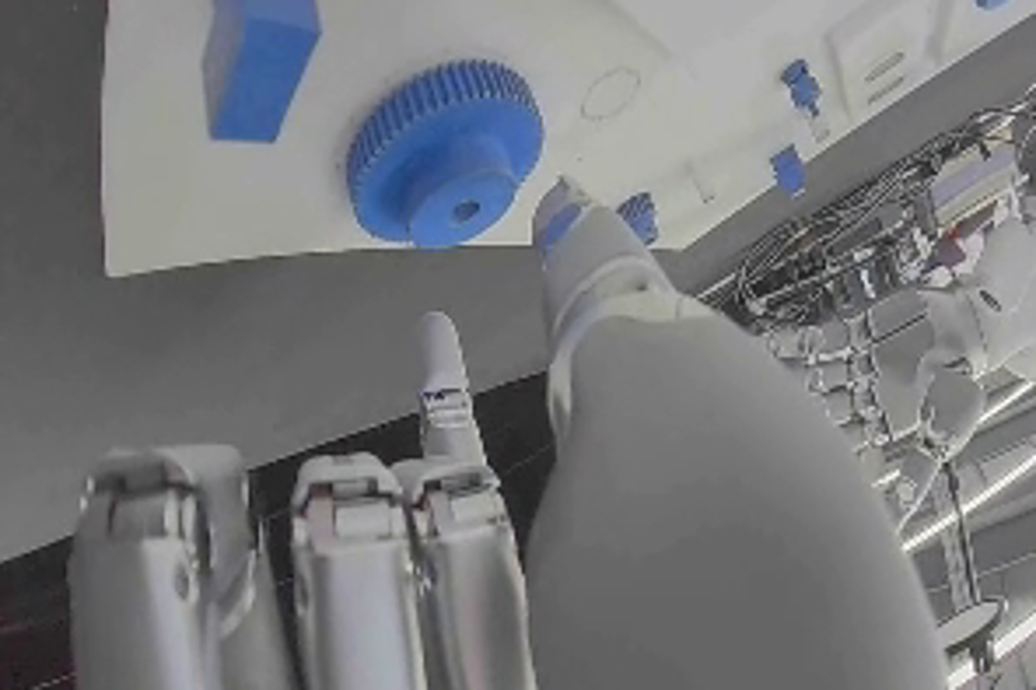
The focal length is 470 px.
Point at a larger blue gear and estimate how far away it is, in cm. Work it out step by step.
Pixel: (449, 145)
Opposite edges: (354, 202), (536, 111)
Size in the image = √((536 − 354)² + (202 − 111)²) = 203 px
True size ≈ 5.4 cm
Distance = focal length × true size ÷ size in the image = 470 × 5.4 ÷ 203 = 12.5 cm
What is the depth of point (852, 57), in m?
0.172
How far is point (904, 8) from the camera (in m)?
0.144
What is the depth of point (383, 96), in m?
0.106
